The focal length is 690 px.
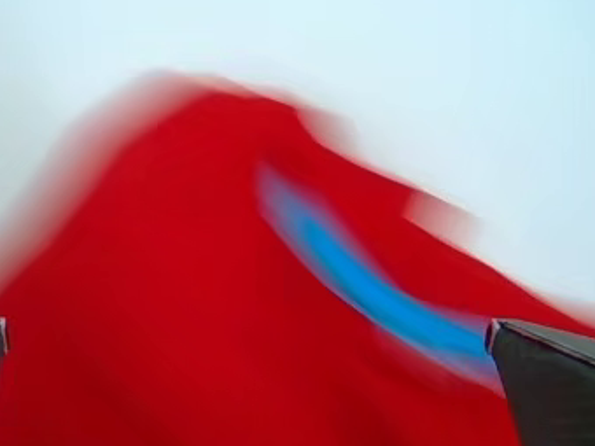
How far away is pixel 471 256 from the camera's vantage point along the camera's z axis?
8.12 inches

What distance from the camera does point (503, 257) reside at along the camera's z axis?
0.677 feet

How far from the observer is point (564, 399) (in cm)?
8.5

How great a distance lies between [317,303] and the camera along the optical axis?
190mm

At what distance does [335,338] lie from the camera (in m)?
0.184

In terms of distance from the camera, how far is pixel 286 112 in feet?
0.703

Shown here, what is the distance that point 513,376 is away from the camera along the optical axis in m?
0.100

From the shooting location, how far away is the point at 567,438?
8.4cm
